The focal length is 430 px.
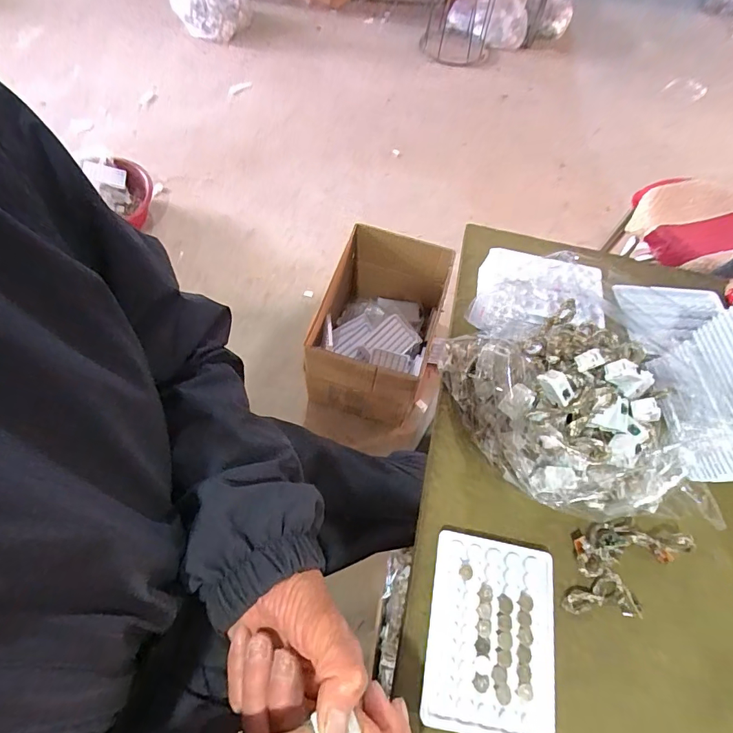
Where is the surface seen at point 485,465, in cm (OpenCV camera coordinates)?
(11.3, 9.4, 40.7)

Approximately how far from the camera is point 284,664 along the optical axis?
9.52 inches

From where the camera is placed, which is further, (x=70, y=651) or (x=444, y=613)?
(x=444, y=613)

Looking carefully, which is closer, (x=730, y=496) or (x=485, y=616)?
(x=485, y=616)

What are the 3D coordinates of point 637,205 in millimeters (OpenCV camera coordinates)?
(667, -395, 1051)

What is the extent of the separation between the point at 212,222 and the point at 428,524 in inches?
61.01

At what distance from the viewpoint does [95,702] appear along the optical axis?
0.669ft

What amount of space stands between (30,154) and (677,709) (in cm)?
55.4

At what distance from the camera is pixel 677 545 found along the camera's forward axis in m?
0.36

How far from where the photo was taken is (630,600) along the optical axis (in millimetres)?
348

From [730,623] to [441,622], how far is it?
0.796 feet

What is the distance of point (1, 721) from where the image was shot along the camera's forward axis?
6.20 inches

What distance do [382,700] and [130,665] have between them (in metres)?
0.14

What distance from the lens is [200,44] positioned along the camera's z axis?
221.2cm

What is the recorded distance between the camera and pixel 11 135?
0.663 feet

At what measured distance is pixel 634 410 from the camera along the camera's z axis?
34.2cm

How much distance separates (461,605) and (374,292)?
1102 millimetres

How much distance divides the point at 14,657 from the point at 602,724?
14.80 inches

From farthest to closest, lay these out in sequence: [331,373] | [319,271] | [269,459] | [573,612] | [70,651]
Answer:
1. [319,271]
2. [331,373]
3. [573,612]
4. [269,459]
5. [70,651]

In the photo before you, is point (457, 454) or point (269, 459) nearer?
point (269, 459)

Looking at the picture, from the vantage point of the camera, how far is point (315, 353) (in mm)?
958

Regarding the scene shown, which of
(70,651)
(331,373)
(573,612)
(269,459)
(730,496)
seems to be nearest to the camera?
(70,651)

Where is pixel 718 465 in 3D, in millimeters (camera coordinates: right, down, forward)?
(312, 87, 379)
